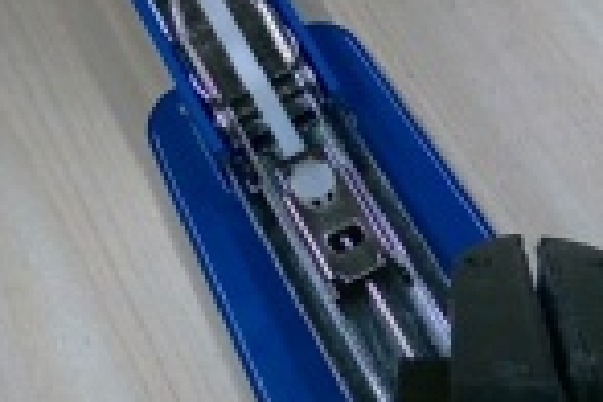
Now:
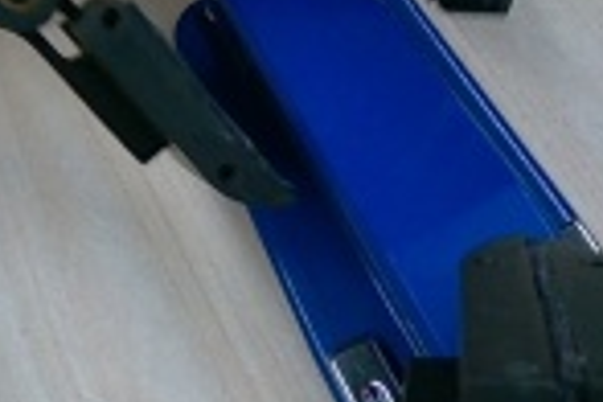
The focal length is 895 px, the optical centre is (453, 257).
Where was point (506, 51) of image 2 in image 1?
[488, 142]
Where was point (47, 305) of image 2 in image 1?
out of view
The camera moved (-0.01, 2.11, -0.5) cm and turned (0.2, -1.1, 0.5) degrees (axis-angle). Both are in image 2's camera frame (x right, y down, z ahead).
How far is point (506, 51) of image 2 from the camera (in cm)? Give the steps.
In image 1: (488, 142)
Lens distortion: small
Without the rotation = (488, 142) rotated by (-0.2, 1.1, -0.5) degrees = (504, 145)
Shift in y = 145 − 51 = 94 px
Pixels from centre = 145 − 257 = -112 px
Depth = (focal length × move down − pixels from centre × move ahead) / shift = (895 × 2.11 − (-112) × (-0.5)) / 94 = (1888.45 − 56) / 94 = 1832.45 / 94 = 19.5 cm
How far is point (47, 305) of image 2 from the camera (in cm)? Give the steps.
In image 1: out of view, so can't triangulate
Depth ≈ 18.1 cm
